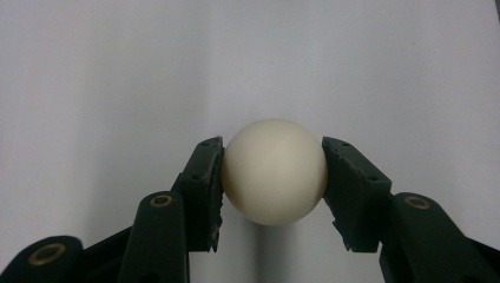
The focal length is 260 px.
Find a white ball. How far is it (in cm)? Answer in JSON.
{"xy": [272, 173], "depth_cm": 7.6}
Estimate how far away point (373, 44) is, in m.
0.15
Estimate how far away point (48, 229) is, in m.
0.13
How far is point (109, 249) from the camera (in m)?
0.06
